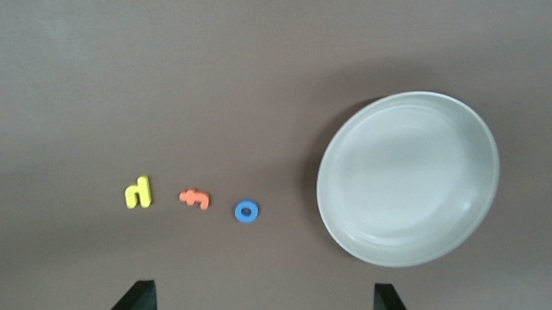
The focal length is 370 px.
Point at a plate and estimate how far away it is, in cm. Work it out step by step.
Pixel: (408, 174)
Endpoints: (318, 179), (498, 179)
Apparent size = 498 - 318 = 180 px
True size ≈ 19.6 cm
Distance = focal length · true size / apparent size = 370 · 19.6 / 180 = 40.3 cm
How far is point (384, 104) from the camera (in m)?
0.370
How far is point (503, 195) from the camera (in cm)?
43.2
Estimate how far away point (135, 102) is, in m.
0.362
